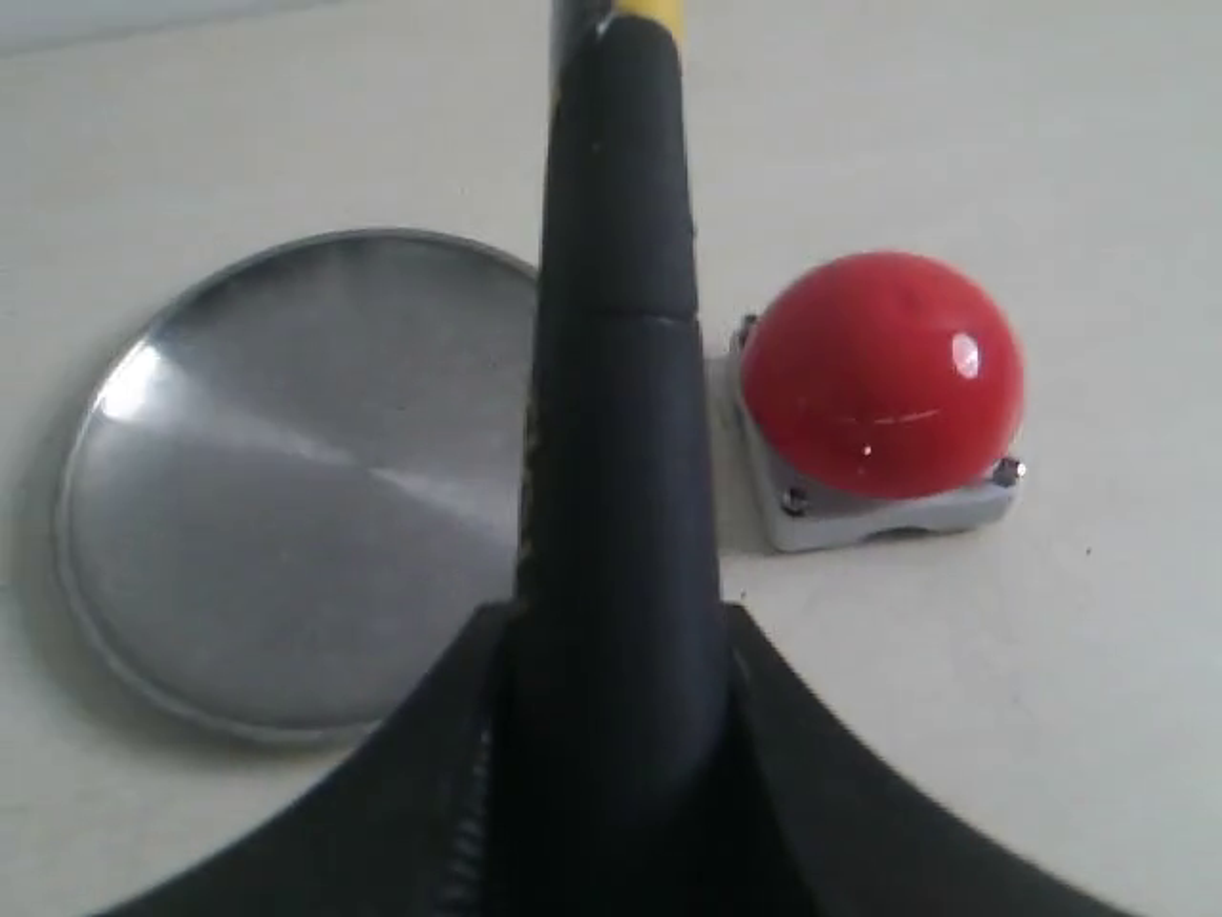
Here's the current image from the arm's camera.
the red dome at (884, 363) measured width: 3.6 in
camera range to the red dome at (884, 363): 11.3 in
